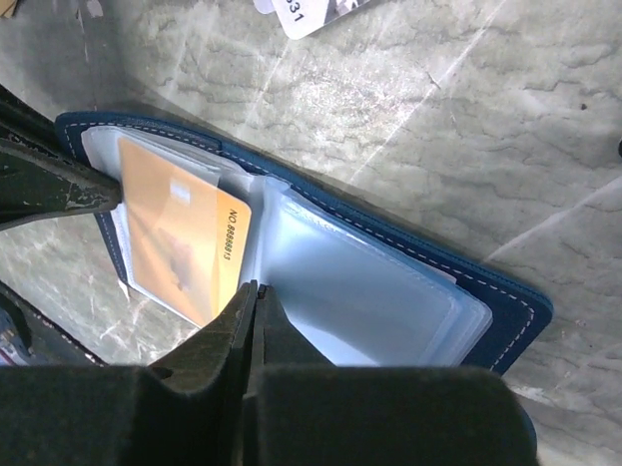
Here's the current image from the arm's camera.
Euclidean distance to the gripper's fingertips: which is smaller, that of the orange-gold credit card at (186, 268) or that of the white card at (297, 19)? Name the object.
orange-gold credit card
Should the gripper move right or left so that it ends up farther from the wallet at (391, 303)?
left
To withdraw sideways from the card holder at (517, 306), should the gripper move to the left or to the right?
left
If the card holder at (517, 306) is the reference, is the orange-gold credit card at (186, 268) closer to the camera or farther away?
farther
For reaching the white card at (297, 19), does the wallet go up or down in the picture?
up
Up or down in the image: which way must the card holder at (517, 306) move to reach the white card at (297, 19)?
up
